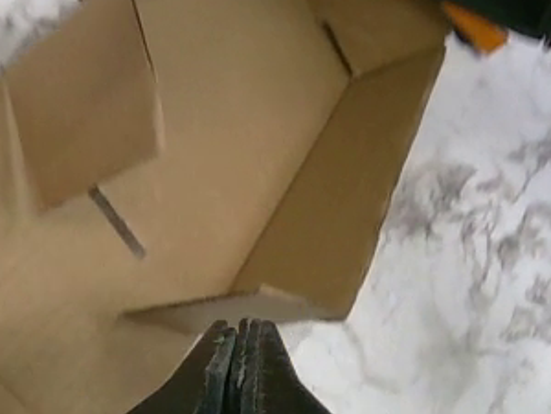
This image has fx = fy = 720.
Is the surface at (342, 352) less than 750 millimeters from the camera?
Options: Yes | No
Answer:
Yes
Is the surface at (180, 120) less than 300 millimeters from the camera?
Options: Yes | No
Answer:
Yes
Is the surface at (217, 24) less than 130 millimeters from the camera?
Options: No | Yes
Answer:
No
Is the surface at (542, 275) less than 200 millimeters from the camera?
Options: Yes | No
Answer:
No
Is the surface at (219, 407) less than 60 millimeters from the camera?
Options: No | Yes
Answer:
No
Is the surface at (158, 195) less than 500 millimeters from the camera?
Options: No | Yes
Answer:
Yes
